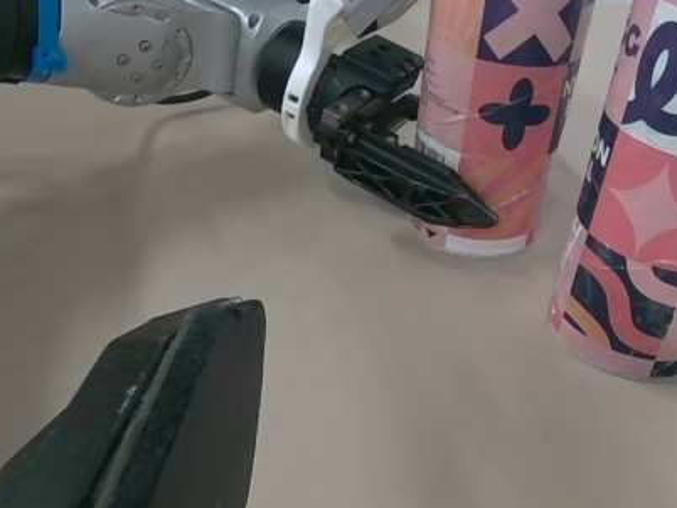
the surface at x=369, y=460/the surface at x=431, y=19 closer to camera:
The surface at x=369, y=460
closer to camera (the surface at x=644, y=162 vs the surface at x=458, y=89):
The surface at x=644, y=162
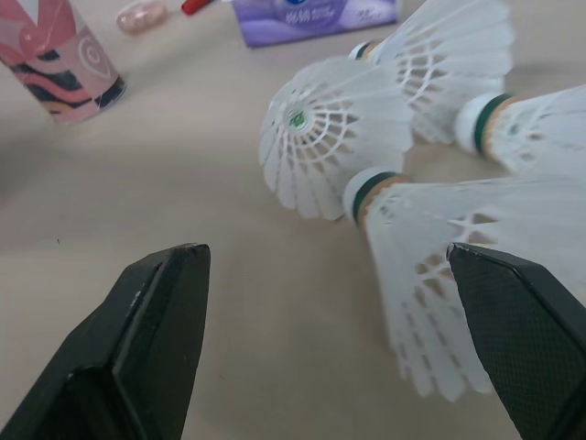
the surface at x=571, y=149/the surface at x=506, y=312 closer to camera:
The surface at x=506, y=312
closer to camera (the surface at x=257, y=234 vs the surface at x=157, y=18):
The surface at x=257, y=234
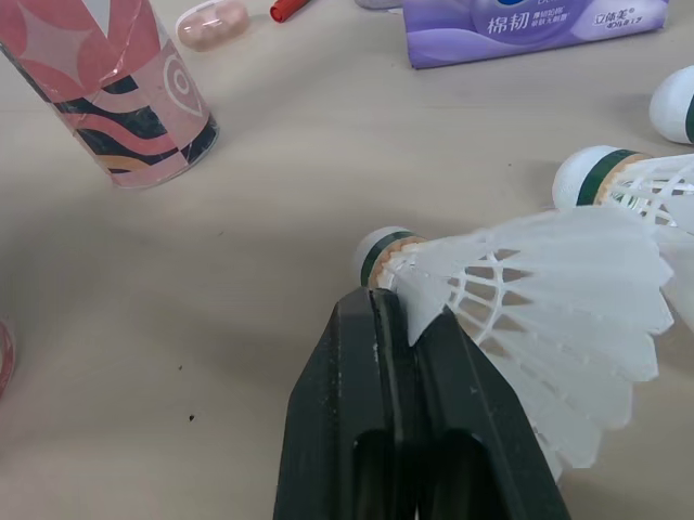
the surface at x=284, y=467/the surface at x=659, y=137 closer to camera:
The surface at x=284, y=467
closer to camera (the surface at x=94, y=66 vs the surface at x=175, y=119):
The surface at x=94, y=66
